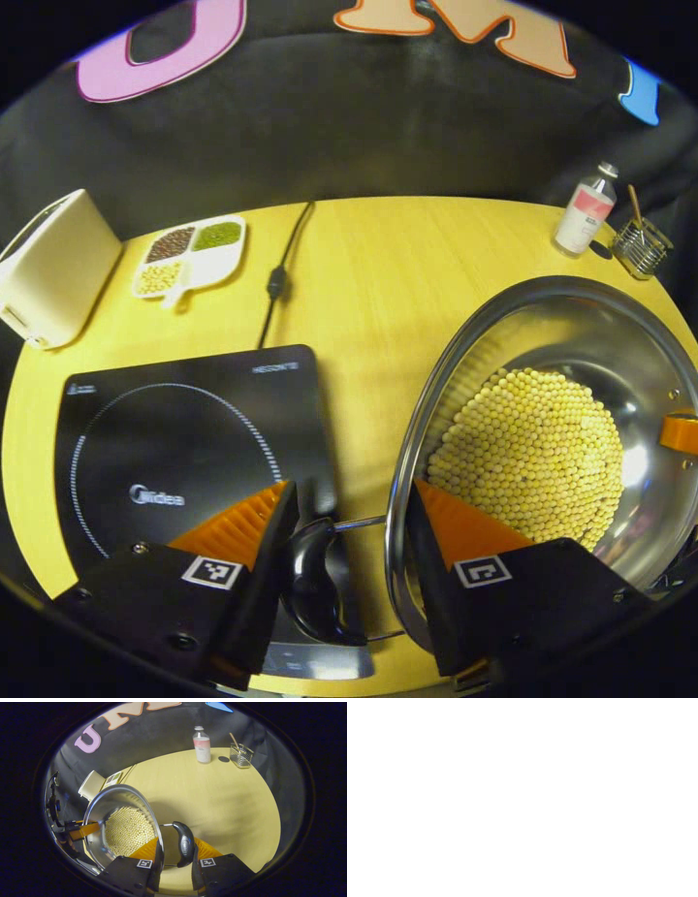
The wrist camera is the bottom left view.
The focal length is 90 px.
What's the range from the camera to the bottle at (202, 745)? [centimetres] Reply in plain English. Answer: The camera sees the bottle at (202, 745) at a depth of 24.1 cm.
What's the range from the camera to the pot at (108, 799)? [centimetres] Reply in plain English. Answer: The camera sees the pot at (108, 799) at a depth of 18.6 cm.
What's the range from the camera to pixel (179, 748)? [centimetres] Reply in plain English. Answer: The camera sees pixel (179, 748) at a depth of 40.4 cm.
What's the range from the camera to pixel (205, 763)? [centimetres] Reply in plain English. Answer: The camera sees pixel (205, 763) at a depth of 32.0 cm.
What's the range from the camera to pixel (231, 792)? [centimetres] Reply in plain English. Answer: The camera sees pixel (231, 792) at a depth of 23.2 cm.
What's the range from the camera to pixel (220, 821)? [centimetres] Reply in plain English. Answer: The camera sees pixel (220, 821) at a depth of 20.5 cm.
